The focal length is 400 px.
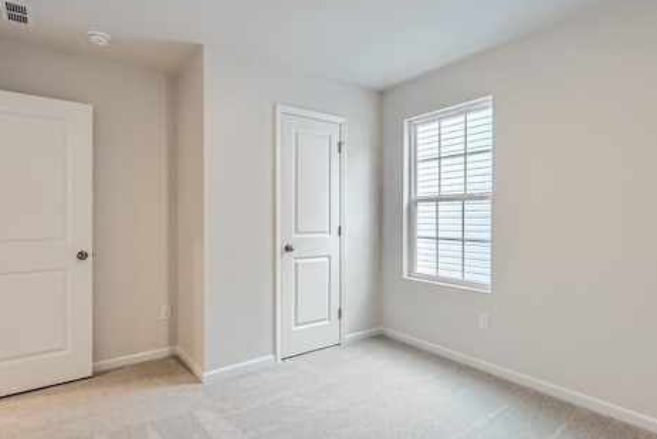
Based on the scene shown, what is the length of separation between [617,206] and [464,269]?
3.88ft

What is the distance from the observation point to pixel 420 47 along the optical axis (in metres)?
2.87

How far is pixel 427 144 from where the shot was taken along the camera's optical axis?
352 centimetres

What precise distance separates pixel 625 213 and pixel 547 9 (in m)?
1.28

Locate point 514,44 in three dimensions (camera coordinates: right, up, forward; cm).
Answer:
(130, 122, 275)

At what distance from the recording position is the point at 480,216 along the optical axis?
306 centimetres

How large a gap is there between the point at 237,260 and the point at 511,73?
7.88ft

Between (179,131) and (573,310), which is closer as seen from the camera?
(573,310)

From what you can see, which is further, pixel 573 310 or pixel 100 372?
pixel 100 372

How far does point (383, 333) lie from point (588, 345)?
187 cm

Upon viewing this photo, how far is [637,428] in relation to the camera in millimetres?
2160

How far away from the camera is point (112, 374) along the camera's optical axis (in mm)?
3012

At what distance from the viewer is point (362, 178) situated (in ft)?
12.4

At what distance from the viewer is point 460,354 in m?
3.14

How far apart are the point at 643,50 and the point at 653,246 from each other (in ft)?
3.55

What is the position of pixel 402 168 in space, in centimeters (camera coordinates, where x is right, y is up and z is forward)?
(69, 48, 368)

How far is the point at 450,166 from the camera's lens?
3304 millimetres

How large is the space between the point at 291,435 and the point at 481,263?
185 cm

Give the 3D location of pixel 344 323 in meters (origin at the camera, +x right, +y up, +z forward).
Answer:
(0.15, -0.95, 3.63)

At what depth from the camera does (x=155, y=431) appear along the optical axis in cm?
221
